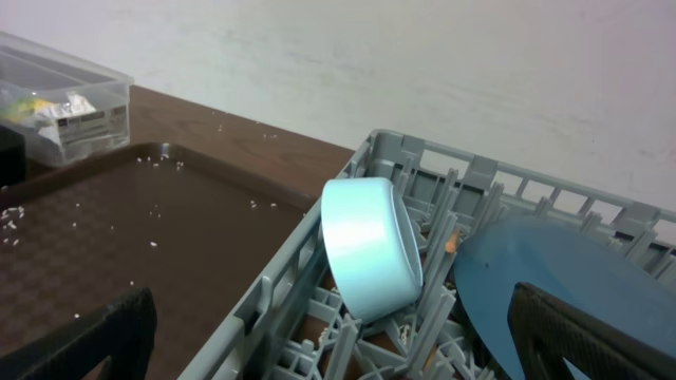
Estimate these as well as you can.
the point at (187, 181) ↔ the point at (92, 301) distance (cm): 20
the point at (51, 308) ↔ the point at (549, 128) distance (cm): 64
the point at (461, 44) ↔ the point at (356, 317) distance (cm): 45
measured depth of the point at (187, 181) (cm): 44
